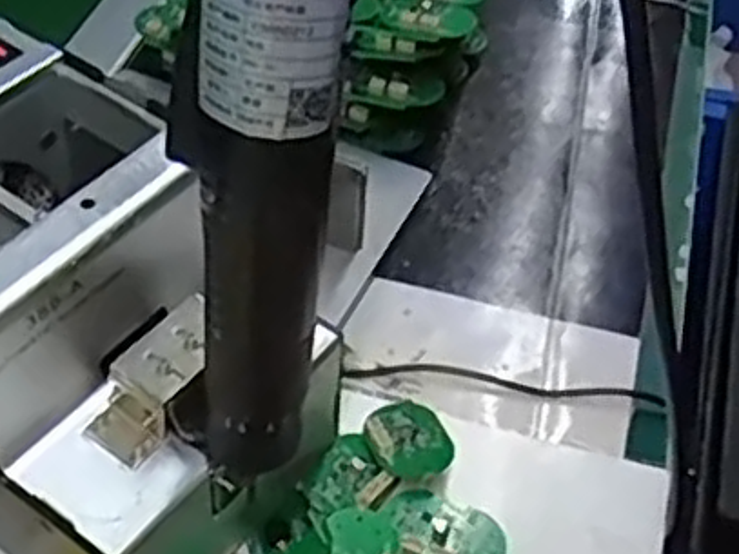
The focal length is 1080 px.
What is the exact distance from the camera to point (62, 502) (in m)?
0.367

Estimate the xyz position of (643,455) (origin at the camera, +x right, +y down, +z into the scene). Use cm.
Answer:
(12.4, 8.0, 48.4)

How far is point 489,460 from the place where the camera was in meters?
0.476

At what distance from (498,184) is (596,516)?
209mm

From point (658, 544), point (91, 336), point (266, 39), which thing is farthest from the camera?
point (658, 544)

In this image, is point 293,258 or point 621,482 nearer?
point 293,258

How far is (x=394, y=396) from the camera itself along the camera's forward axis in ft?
1.634

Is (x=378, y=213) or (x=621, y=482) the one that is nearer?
(x=621, y=482)

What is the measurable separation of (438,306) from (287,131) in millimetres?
273

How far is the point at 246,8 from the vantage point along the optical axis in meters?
0.252

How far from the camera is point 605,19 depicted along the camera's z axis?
736 mm

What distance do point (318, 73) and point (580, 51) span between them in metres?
0.446

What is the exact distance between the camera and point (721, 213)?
31.49 inches

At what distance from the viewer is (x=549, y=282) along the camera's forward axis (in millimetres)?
554

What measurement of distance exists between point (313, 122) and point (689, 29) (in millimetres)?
496

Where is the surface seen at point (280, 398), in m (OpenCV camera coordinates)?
(-0.029, 0.040, 0.353)

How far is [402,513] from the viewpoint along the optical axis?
17.55 inches

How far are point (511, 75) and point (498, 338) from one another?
0.206 metres

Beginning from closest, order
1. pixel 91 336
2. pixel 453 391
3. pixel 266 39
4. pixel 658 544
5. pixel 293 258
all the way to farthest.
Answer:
pixel 266 39 < pixel 293 258 < pixel 91 336 < pixel 658 544 < pixel 453 391

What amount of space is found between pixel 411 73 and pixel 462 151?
0.056 m

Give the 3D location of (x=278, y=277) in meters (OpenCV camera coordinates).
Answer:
(-0.027, 0.000, 0.320)

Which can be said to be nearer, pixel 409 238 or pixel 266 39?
pixel 266 39

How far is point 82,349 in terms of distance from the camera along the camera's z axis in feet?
1.324
